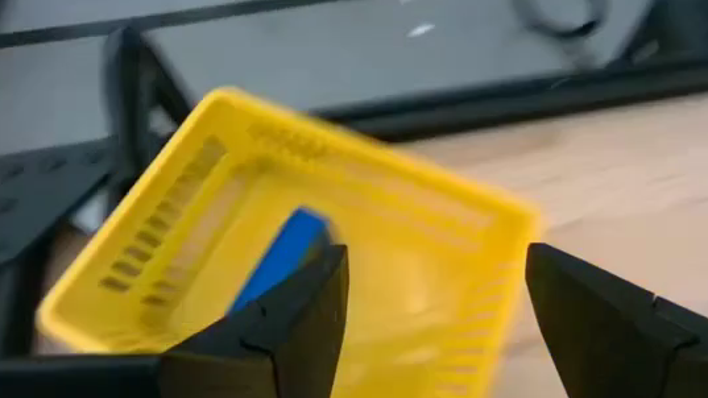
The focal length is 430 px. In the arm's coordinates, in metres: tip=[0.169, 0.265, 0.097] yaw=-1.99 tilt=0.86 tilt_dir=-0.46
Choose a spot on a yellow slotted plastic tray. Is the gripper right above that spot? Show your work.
Yellow slotted plastic tray: at (170, 224)
Where the gripper would land: (409, 332)
Gap right in the picture ≈ -0.111 m
Gap up in the picture ≈ 0.042 m
Picture right, in the arm's axes = (cos(yaw), sin(yaw)) = (cos(-1.99), sin(-1.99)) = (-0.407, -0.913)
Picture up, in the arm's axes = (-sin(yaw), cos(yaw)) = (0.913, -0.407)
Move = gap right × picture right + gap up × picture up = -0.111 × (-0.407, -0.913) + 0.042 × (0.913, -0.407) = (0.084, 0.084) m
Target = tip + move = (0.169, 0.265) + (0.084, 0.084) = (0.253, 0.349) m
Distance to move = √(0.084² + 0.084²) = 0.119 m
Lined up (within 0.02 m)? 0.119 ≥ 0.02, so no
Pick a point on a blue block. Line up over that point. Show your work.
Blue block: at (277, 258)
Where the gripper would land: (409, 332)
Gap right in the picture ≈ -0.058 m
Gap up in the picture ≈ 0.025 m
Picture right, in the arm's axes = (cos(yaw), sin(yaw)) = (cos(-1.99), sin(-1.99)) = (-0.407, -0.913)
Picture up, in the arm's axes = (-sin(yaw), cos(yaw)) = (0.913, -0.407)
Move = gap right × picture right + gap up × picture up = -0.058 × (-0.407, -0.913) + 0.025 × (0.913, -0.407) = (0.046, 0.043) m
Target = tip + move = (0.169, 0.265) + (0.046, 0.043) = (0.215, 0.308) m
Distance to move = √(0.046² + 0.043²) = 0.063 m
Lined up already (within 0.02 m)? 0.063 ≥ 0.02, so no
